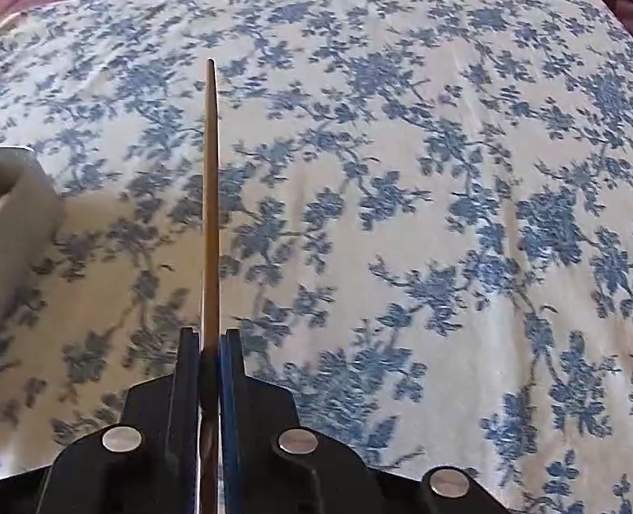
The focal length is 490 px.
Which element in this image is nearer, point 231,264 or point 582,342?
point 582,342

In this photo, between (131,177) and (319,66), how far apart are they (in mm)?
204

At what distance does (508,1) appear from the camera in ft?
1.695

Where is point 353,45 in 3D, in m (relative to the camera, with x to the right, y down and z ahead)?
(0.045, -0.209, 0.454)

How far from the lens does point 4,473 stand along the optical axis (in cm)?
20.4

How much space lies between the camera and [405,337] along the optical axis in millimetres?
253

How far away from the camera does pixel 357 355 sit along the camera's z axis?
0.248m

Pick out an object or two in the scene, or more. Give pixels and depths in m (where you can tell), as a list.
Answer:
- brown wooden chopstick [209, 199]
- blue-flowered tablecloth [487, 207]: 0.305 m

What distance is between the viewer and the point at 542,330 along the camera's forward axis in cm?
24.8

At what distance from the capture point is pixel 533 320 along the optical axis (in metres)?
0.253

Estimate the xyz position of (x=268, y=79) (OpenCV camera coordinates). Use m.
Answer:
(-0.040, -0.162, 0.422)

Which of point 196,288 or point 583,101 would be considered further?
point 583,101

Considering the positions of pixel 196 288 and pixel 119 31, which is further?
pixel 119 31

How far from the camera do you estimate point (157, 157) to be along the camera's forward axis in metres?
0.361

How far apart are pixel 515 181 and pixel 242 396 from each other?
285mm

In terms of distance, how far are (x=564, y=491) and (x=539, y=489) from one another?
0.014m

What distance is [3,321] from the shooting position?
268 mm
